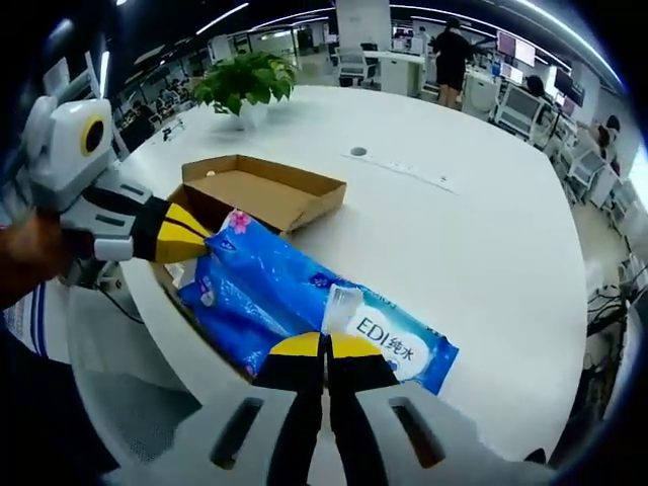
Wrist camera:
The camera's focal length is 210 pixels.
How far apart are pixel (222, 171) and the box at (265, 190) in real space, point to point? I need it in m. Just the number.
0.163
How far apart are the pack at (304, 304) and pixel (287, 409) in real space, point to point? I need it in m. Just the number.
0.071
How far apart are pixel (468, 288) and pixel (385, 287) in real space, point to point? I need it in m. Just the number.
0.134
How far apart are pixel (294, 328) and pixel (173, 312) in real space, point to point? I need it in m. Just the number.
0.312
Going by depth from the camera, is the box at (265, 190) the nearer one relative to pixel (468, 288)?
nope
distance camera the pack at (304, 304)
I need it in m. Just the number.
0.120
